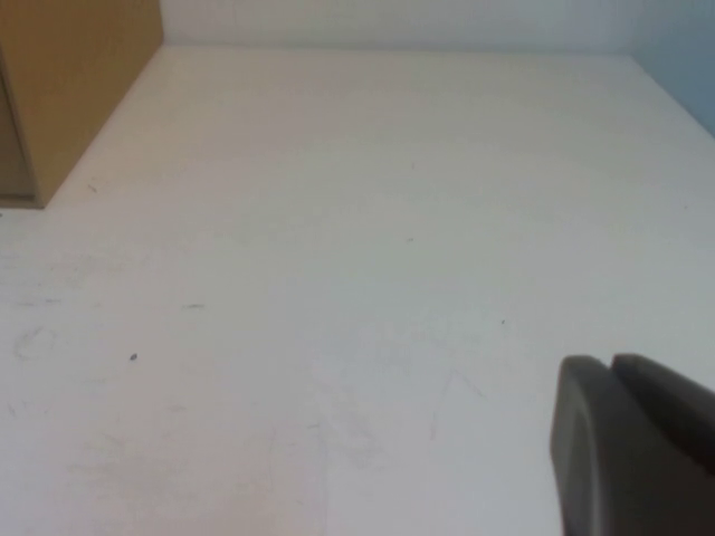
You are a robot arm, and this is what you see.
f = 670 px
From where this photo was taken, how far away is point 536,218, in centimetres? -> 43.7 centimetres.
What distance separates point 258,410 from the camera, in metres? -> 0.302 metres.
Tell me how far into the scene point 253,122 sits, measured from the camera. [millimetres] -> 557 millimetres.
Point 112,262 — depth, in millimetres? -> 394 millimetres.
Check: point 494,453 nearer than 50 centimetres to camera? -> Yep.
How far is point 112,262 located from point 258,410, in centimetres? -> 15.0 centimetres.
